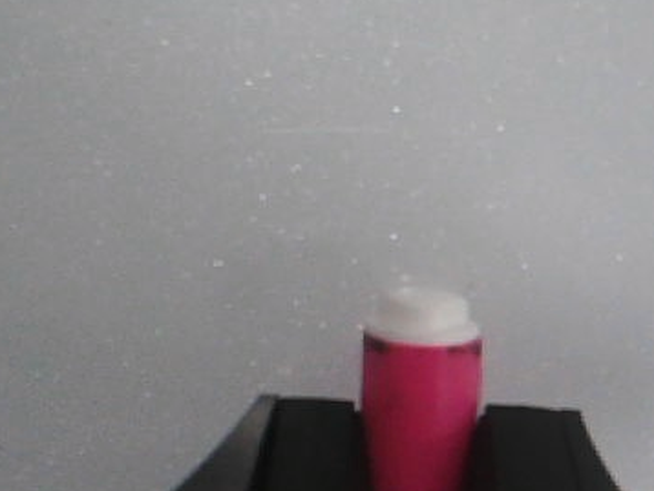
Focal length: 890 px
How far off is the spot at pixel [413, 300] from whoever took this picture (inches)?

4.4 inches

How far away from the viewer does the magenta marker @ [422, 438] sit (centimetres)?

10.7 centimetres

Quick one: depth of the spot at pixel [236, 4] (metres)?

0.125 metres

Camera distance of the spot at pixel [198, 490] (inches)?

3.6 inches

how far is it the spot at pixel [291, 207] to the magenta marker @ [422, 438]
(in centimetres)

3.8 centimetres

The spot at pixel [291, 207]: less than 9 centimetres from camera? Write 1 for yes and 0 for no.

0

